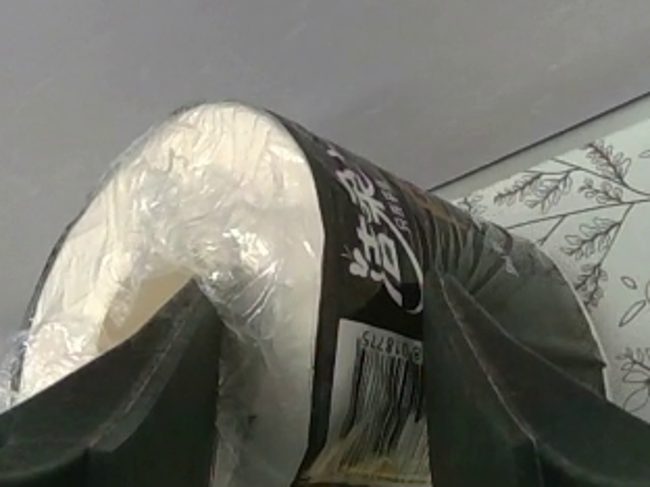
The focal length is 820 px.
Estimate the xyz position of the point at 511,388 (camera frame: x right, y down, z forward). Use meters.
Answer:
(0.021, 0.016, 0.092)

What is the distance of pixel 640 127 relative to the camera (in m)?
0.229

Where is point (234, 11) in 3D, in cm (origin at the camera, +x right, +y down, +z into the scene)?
(-2.4, -6.3, 21.8)

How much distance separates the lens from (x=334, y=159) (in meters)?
0.145

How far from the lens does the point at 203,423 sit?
0.110m

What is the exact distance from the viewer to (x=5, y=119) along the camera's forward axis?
0.261 meters

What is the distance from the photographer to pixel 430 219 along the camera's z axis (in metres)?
0.162

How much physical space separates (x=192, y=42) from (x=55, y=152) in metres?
0.079

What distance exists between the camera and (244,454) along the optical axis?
0.130 meters

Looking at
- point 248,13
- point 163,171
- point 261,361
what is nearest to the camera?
point 261,361

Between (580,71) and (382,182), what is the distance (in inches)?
4.39

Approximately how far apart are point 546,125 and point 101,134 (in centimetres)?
14.4

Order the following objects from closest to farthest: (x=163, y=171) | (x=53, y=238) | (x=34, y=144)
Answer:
(x=163, y=171), (x=34, y=144), (x=53, y=238)

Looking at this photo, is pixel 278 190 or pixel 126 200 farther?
pixel 126 200

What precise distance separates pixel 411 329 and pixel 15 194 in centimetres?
21.1

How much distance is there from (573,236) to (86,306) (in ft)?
0.456

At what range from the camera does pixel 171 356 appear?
0.336 feet

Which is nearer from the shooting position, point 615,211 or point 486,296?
point 486,296

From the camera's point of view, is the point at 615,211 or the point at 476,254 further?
the point at 615,211

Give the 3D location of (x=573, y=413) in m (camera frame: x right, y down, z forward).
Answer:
(0.026, 0.017, 0.085)

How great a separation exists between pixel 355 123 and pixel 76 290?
0.407 feet

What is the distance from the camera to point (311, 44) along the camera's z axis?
23.1 centimetres

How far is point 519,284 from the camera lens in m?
0.186
